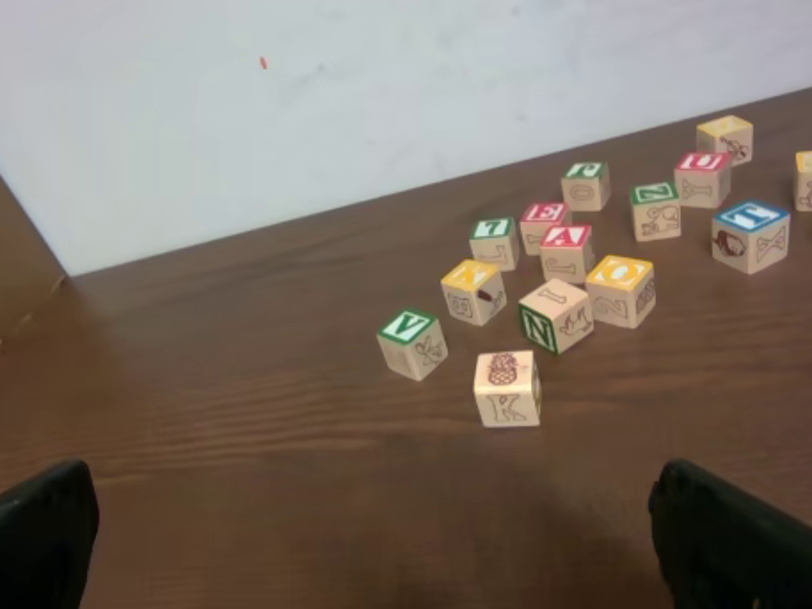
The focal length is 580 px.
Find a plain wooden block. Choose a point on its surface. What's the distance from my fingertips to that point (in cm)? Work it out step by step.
Where the fingertips would meet: at (363, 494), depth ≈ 9.5 cm
Plain wooden block: at (509, 384), depth ≈ 29.6 cm
Forward = object depth - fingertip depth = 29.6 - 9.5 = 20.1 cm
Right of the fingertips ≈ 7.3 cm
Down from the fingertips ≈ 1.5 cm
Distance = sqrt(forward^2 + right^2 + down^2) = sqrt(20.1^2 + 7.3^2 + 1.5^2) = 21.4 cm
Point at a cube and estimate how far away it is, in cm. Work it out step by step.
Pixel: (752, 226)
Edges: (747, 272), (752, 201)
Size in pixels = sqrt((752 - 747)^2 + (272 - 201)^2) = 71 px
True size ≈ 4.4 cm
Depth = focal length * true size / size in pixels = 580 * 4.4 / 71 = 35.9 cm
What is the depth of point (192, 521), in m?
0.326
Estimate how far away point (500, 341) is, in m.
0.371
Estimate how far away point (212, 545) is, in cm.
30.8
